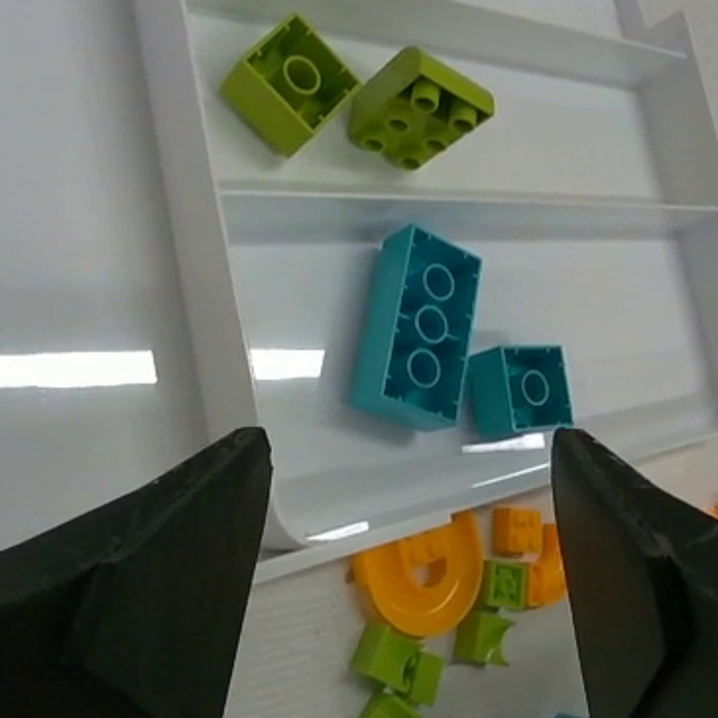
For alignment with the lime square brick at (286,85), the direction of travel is left.
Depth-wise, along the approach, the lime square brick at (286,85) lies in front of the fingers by 14.2 cm.
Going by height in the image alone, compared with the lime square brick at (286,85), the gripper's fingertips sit lower.
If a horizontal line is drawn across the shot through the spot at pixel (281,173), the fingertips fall below it.
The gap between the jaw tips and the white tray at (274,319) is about 11.7 cm.
